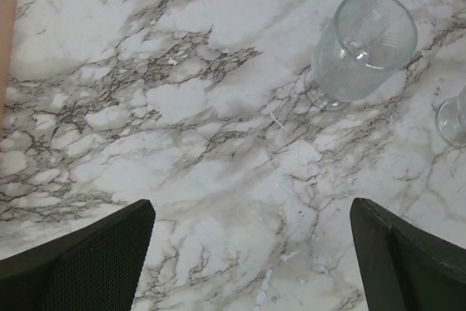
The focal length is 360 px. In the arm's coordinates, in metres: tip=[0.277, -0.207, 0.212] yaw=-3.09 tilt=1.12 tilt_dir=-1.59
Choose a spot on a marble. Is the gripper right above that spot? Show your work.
Marble: pixel (161, 112)
Spot straight below the gripper: (227, 230)
Offset right in the picture ≈ -0.067 m
Offset up in the picture ≈ 0.112 m
Picture right, in the arm's axes = (cos(yaw), sin(yaw)) = (cos(-3.09), sin(-3.09)) = (-0.999, -0.052)
Picture up, in the arm's axes = (-sin(yaw), cos(yaw)) = (0.052, -0.999)
Move = offset right × picture right + offset up × picture up = -0.067 × (-0.999, -0.052) + 0.112 × (0.052, -0.999) = (0.073, -0.108) m
Goal = tip + move = (0.277, -0.207) + (0.073, -0.108) = (0.350, -0.315) m
Distance to move = √(0.073² + (-0.108)²) = 0.130 m
Lined up (within 0.02 m)? 0.130 ≥ 0.02, so no
